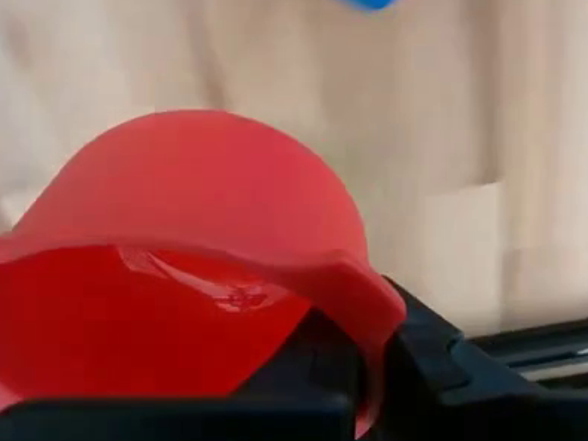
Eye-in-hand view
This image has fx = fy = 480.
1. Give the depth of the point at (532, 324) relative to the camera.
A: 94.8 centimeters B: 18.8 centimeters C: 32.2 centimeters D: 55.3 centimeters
C
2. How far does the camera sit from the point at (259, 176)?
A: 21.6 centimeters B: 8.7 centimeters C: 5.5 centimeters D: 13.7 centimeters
B
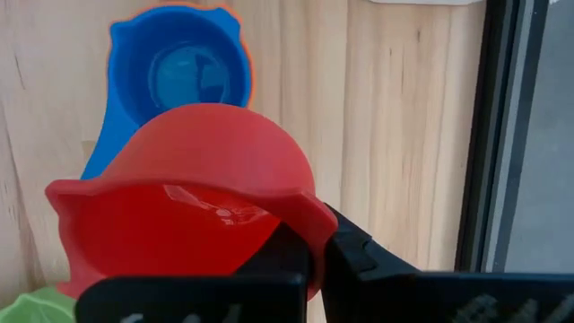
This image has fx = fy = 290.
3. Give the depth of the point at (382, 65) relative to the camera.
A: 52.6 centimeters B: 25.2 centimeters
B
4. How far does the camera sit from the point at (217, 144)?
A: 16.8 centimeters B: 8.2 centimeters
B
